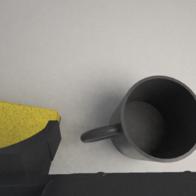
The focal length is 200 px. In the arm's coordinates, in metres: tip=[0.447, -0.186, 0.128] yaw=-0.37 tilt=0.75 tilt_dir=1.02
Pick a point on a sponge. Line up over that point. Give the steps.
Sponge: pixel (13, 122)
Going straight down, the gripper lands at: (109, 140)
Error right in the image ≈ -0.107 m
Error up in the image ≈ 0.018 m
Image right, in the arm's axes = (cos(yaw), sin(yaw)) = (cos(-0.37), sin(-0.37)) = (0.932, -0.362)
Image up, in the arm's axes = (-sin(yaw), cos(yaw)) = (0.362, 0.932)
Move = error right × image right + error up × image up = -0.107 × (0.932, -0.362) + 0.018 × (0.362, 0.932) = (-0.093, 0.056) m
Goal = tip + move = (0.447, -0.186) + (-0.093, 0.056) = (0.354, -0.130) m
Length of the move = √((-0.093)² + 0.056²) = 0.109 m
Lined up to begin with (within 0.02 m)? 0.109 ≥ 0.02, so no
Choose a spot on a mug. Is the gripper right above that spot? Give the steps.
Mug: pixel (154, 121)
Going straight down, the gripper lands at: (109, 140)
Error right in the image ≈ 0.060 m
Error up in the image ≈ 0.024 m
Image right, in the arm's axes = (cos(yaw), sin(yaw)) = (cos(-0.37), sin(-0.37)) = (0.932, -0.362)
Image up, in the arm's axes = (-sin(yaw), cos(yaw)) = (0.362, 0.932)
Move = error right × image right + error up × image up = 0.060 × (0.932, -0.362) + 0.024 × (0.362, 0.932) = (0.065, 0.001) m
Goal = tip + move = (0.447, -0.186) + (0.065, 0.001) = (0.512, -0.185) m
Length of the move = √(0.065² + 0.001²) = 0.065 m
Lined up (within 0.02 m)? 0.065 ≥ 0.02, so no
